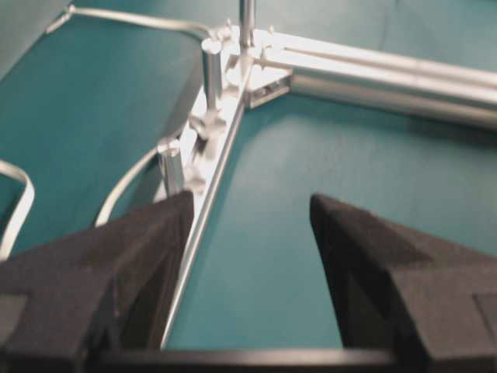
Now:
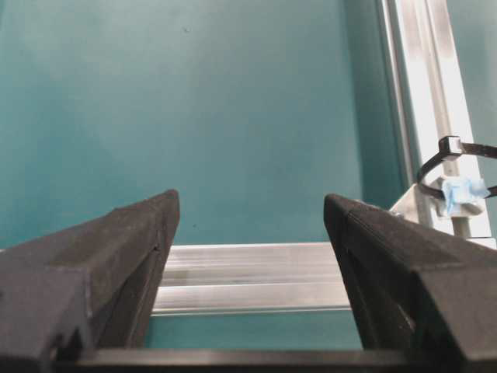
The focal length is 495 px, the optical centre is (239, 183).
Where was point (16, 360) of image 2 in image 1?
on the gripper
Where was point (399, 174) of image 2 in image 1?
out of view
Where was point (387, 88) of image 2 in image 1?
out of view
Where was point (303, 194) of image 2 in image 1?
out of view
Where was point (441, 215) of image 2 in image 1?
out of view
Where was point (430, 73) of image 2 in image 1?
out of view
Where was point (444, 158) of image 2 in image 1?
out of view
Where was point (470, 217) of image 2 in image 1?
out of view
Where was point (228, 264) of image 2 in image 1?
out of view
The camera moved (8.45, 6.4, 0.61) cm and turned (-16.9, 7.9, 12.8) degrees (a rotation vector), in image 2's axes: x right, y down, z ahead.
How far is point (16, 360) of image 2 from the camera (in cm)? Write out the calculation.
Match in image 1: it moves with the camera, so can't triangulate
Estimated depth ≈ 8.3 cm
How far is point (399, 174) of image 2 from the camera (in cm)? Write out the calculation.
Match in image 1: out of view, so can't triangulate
Estimated depth ≈ 27.7 cm
